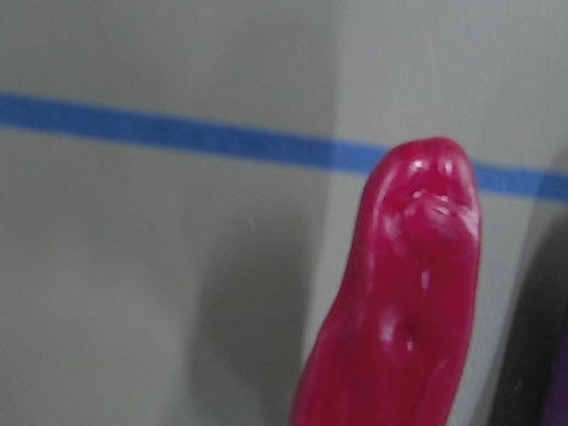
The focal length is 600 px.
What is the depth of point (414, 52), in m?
0.183
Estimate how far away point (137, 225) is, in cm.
17.8
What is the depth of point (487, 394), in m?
0.202
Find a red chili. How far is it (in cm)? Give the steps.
Pixel: (384, 367)
Edges: (339, 290), (469, 334)
Size in the image = sqrt((469 - 339)^2 + (334 - 290)^2) = 137 px
Actual size ≈ 3.0 cm
Distance = focal length * actual size / size in the image = 600 * 3.0 / 137 = 13.1 cm
